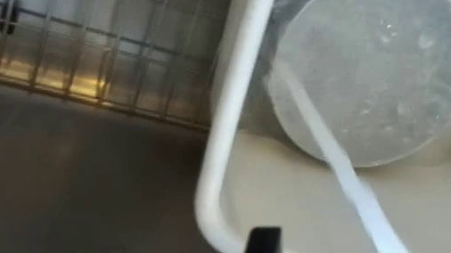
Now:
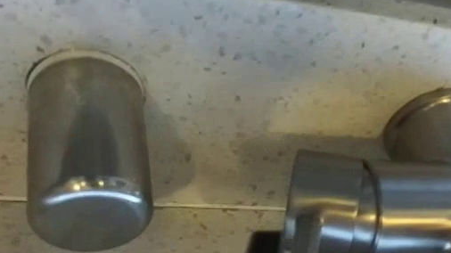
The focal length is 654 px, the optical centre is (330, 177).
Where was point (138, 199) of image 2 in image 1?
out of view
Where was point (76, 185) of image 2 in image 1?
out of view
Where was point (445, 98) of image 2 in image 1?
out of view
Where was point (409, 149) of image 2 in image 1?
out of view
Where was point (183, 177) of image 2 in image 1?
out of view
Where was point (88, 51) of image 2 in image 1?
out of view
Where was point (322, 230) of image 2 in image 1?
out of view
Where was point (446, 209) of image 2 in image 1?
out of view
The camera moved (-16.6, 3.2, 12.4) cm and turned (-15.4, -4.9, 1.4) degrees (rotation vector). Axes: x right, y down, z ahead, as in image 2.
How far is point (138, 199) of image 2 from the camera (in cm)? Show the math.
Match in image 1: out of view, so can't triangulate
Depth ≈ 22.8 cm
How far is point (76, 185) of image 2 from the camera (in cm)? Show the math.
Match in image 1: out of view, so can't triangulate
Depth ≈ 21.8 cm
